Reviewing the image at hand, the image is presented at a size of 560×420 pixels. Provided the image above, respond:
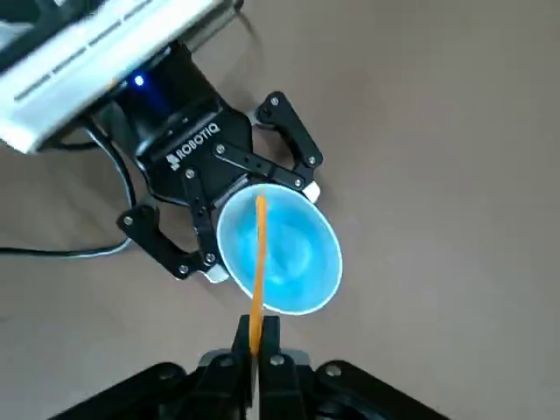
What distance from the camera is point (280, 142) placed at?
0.29 m

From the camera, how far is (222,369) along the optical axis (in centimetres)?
10.4

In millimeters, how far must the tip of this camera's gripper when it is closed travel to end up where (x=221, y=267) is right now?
88

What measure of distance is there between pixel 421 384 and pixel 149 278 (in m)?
0.26

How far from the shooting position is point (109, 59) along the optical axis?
14.2 centimetres

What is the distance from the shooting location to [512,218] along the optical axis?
11.91 inches

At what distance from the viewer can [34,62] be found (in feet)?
0.44

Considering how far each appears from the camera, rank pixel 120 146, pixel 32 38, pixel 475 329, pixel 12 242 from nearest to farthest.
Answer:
pixel 32 38 → pixel 120 146 → pixel 12 242 → pixel 475 329

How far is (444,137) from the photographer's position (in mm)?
296

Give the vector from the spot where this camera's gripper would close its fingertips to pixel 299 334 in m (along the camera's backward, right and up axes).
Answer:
(-0.140, 0.025, -0.053)

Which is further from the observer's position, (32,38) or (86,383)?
(86,383)

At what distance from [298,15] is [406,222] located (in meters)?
0.20

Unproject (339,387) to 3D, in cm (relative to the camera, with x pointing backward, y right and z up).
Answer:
(-9.5, 1.6, -5.0)

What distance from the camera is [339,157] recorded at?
0.954ft

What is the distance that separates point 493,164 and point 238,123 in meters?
0.23

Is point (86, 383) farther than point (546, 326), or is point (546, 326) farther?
point (546, 326)

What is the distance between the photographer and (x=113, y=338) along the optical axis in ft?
0.94

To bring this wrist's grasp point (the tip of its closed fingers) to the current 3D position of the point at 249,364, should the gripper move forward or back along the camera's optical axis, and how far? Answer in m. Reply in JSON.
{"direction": "back", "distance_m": 0.038}

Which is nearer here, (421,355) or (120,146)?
(120,146)

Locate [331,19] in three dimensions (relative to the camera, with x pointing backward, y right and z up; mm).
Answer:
(-285, 42, 163)

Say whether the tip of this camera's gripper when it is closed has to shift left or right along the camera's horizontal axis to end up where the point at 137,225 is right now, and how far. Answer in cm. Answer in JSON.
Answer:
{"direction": "left", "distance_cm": 8.6}

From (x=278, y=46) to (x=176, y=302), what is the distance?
23.3 cm

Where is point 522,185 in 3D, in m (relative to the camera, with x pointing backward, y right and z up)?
(-0.302, 0.217, 0.023)

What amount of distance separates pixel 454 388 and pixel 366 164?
0.22 m

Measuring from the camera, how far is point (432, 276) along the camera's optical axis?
0.986ft

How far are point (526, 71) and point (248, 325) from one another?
32.8 centimetres

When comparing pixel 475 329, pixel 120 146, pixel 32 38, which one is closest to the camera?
pixel 32 38
